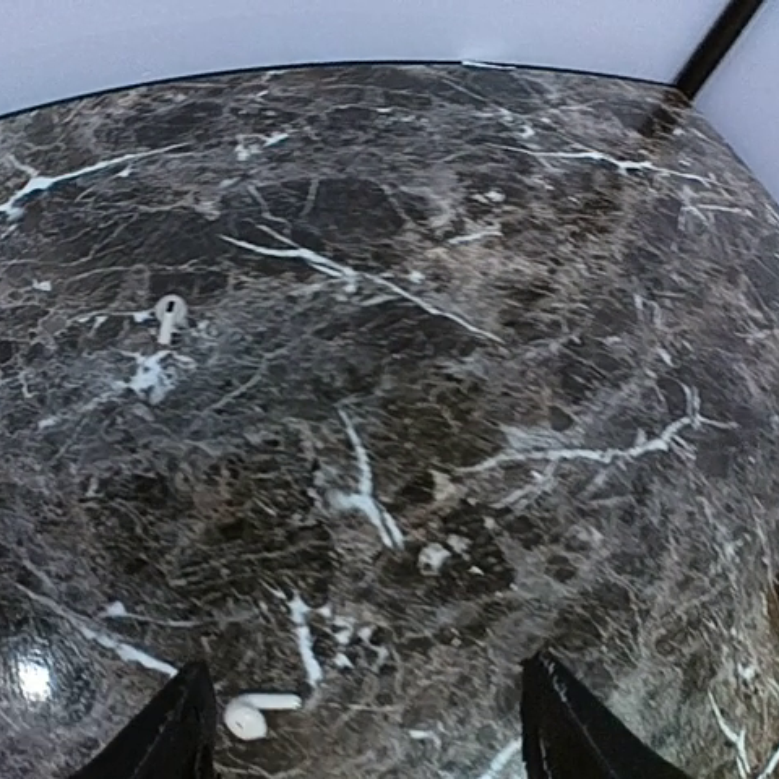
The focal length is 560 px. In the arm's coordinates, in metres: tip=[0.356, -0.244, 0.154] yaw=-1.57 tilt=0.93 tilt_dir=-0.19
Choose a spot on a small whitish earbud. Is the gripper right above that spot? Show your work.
Small whitish earbud: at (236, 714)
Going straight down, the gripper lands at: (287, 674)
Gap right in the image ~ -0.025 m
Gap up in the image ~ -0.005 m
Image right, in the arm's axes = (cos(yaw), sin(yaw)) = (cos(-1.57), sin(-1.57)) = (0.001, -1.000)
Image up, in the arm's axes = (-sin(yaw), cos(yaw)) = (1.000, 0.001)
Move = gap right * image right + gap up * image up = -0.025 * (0.001, -1.000) + (-0.005) * (1.000, 0.001) = (-0.005, 0.025) m
Goal = tip + move = (0.356, -0.244) + (-0.005, 0.025) = (0.351, -0.219) m
Length of the move = sqrt((-0.005)**2 + 0.025**2) = 0.025 m
Lined up (within 0.02 m)? 0.025 >= 0.02, so no
